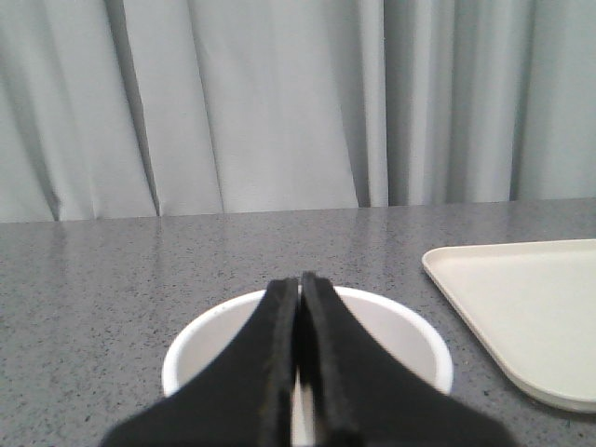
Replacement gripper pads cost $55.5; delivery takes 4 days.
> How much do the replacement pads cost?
They cost $55.5.
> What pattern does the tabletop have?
The tabletop is grey with a fine speckled pattern.
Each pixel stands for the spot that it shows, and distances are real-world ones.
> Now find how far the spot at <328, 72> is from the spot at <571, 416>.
18.5 inches
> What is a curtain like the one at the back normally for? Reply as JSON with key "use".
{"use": "blocking light and giving privacy"}
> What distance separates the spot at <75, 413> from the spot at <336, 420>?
10.0 inches
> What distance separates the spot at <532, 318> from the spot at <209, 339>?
10.1 inches
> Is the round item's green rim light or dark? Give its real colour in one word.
White
